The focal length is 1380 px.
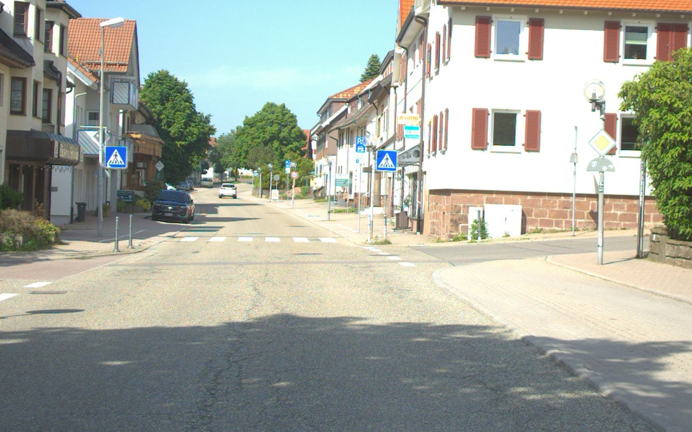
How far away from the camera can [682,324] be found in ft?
54.2

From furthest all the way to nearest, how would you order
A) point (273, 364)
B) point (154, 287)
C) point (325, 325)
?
1. point (154, 287)
2. point (325, 325)
3. point (273, 364)

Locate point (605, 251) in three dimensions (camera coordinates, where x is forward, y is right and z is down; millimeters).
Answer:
(33079, 6207, 833)

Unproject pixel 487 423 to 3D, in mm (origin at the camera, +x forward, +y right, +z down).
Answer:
(9334, 953, 1396)

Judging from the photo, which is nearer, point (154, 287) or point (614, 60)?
point (154, 287)

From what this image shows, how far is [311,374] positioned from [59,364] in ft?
7.58

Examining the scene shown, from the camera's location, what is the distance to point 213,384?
11023mm

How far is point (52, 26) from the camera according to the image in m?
51.8

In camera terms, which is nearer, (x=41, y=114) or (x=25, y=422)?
(x=25, y=422)

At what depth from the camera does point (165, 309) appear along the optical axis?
59.3 feet

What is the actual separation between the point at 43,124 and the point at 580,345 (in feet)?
127

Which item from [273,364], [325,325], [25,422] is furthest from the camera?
[325,325]

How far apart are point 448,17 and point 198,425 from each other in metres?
40.9

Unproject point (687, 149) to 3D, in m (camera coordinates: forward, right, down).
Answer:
(27.34, 6.75, -1.31)

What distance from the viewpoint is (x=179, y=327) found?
15701mm

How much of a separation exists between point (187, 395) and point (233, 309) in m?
7.68

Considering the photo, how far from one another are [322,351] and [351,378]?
76.4 inches

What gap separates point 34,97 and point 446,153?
15.1m

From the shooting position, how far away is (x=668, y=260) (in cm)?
2943

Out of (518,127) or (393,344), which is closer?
(393,344)

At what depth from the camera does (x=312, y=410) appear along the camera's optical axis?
32.3ft

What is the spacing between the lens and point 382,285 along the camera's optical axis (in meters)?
23.0

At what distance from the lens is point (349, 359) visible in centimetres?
1283
